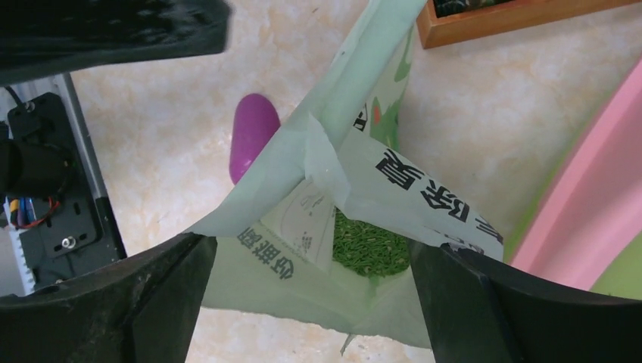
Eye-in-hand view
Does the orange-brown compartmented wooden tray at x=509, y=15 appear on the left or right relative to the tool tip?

right

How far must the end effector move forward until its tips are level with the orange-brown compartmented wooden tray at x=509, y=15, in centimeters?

24.7 cm

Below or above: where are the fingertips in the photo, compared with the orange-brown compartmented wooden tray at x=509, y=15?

below

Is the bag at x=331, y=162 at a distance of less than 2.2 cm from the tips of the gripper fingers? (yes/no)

no

